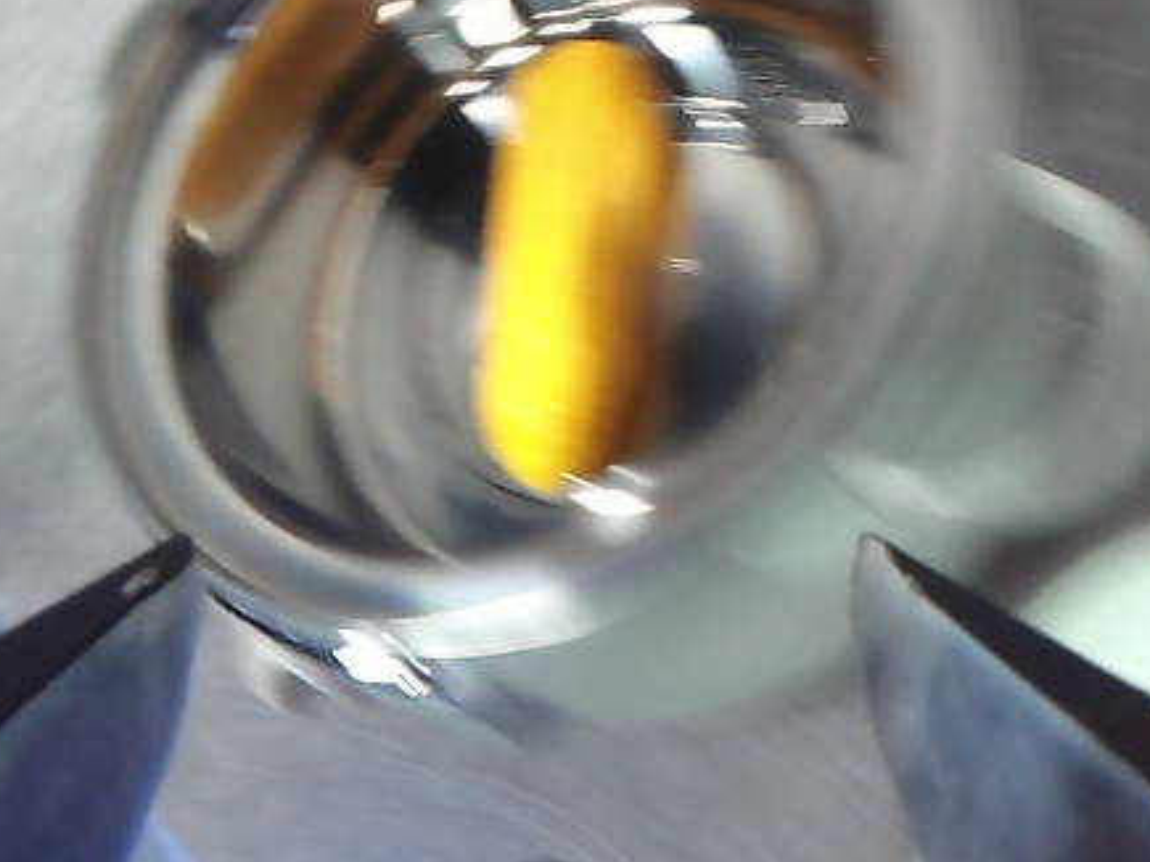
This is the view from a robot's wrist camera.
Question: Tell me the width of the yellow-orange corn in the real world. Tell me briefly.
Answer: The yellow-orange corn is roughly 5.0 cm across.

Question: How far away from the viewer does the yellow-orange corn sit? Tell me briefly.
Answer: Looking through the camera, the yellow-orange corn is about 31.2 cm away.

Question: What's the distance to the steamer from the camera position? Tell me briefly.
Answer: The steamer has a depth from the camera of 32.4 cm.

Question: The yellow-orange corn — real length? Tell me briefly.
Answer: Measured along its longest side, the yellow-orange corn is about 12.9 cm.

